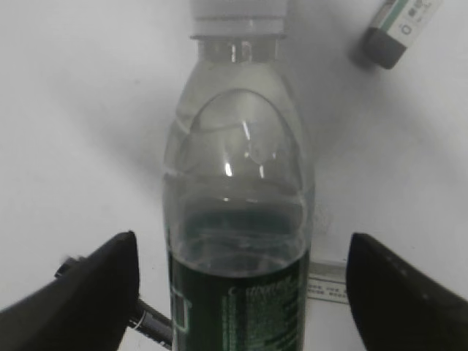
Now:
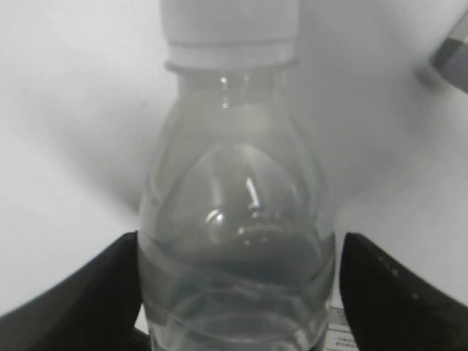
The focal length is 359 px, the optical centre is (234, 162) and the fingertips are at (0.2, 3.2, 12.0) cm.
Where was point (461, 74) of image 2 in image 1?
[380, 53]
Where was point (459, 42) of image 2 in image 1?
[375, 28]
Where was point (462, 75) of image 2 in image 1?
[381, 54]
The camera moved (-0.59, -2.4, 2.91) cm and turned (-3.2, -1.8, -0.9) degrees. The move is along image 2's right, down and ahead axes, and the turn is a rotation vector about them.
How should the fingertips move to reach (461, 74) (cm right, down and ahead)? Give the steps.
Match in image 1: (380, 53)
Lens distortion: small
With the camera's turn undone = (380, 53) rotated by (3.2, 1.8, 0.9) degrees = (398, 32)
Shift in x = 398 − 461 = -63 px
Pixels from centre = 398 − 234 = 164 px
Depth = (focal length × move right − pixels from centre × move ahead) / shift = (359 × (-0.59) − 164 × 2.91) / (-63) = (-211.81 − 477.24) / (-63) = -689.05 / (-63) = 10.9 cm
Right of the camera = (x − centre x) × depth / focal length = (461 − 234) × 10.9 / 359 = 6.9 cm
Down from the camera = (y − centre y) × depth / focal length = (74 − 162) × 10.9 / 359 = -2.7 cm
From the fingertips = (right, down, depth) − fingertips = (6.9, -2.7, 10.9) − (0.2, 3.2, 12.0) = (6.7, -5.9, -1.1) cm
Between the fingers? no
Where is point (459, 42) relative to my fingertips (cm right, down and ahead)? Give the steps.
Match in image 1: (375, 28)
Lens distortion: small
With the camera's turn undone = (375, 28) rotated by (3.2, 1.8, 0.9) degrees = (394, 5)
Shift in x = 394 − 459 = -65 px
Pixels from centre = 394 − 234 = 160 px
Depth = (focal length × move right − pixels from centre × move ahead) / shift = (359 × (-0.59) − 160 × 2.91) / (-65) = (-211.81 − 465.6) / (-65) = -677.41 / (-65) = 10.4 cm
Right of the camera = (x − centre x) × depth / focal length = (459 − 234) × 10.4 / 359 = 6.5 cm
Down from the camera = (y − centre y) × depth / focal length = (42 − 162) × 10.4 / 359 = -3.5 cm
From the fingertips = (right, down, depth) − fingertips = (6.5, -3.5, 10.4) − (0.2, 3.2, 12.0) = (6.3, -6.7, -1.6) cm
Between the fingers? no
